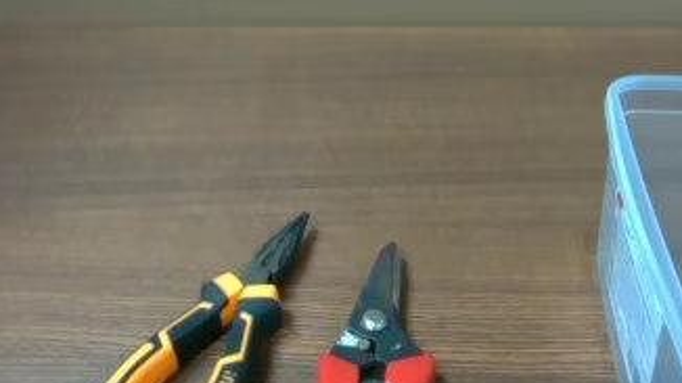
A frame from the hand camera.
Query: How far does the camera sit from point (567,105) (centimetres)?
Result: 47.7 centimetres
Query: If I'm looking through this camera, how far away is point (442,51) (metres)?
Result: 0.562 metres
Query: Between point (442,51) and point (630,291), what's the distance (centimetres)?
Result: 35.2 centimetres
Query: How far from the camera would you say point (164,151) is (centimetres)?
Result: 46.4 centimetres
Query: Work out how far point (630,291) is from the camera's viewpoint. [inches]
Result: 9.7 inches
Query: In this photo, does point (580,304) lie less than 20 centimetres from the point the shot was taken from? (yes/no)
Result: no
